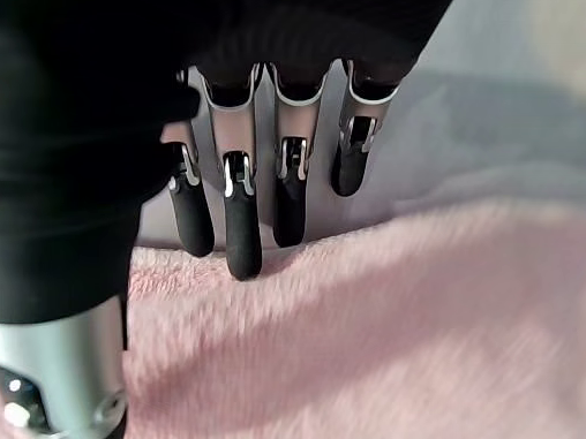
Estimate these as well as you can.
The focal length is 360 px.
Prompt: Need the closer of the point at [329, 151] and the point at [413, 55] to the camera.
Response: the point at [413, 55]

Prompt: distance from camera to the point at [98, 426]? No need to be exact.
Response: 7 cm

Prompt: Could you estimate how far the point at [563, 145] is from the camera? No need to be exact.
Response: 19 cm

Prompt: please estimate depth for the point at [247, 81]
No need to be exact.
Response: 11 cm

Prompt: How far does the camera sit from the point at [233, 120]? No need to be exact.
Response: 12 cm

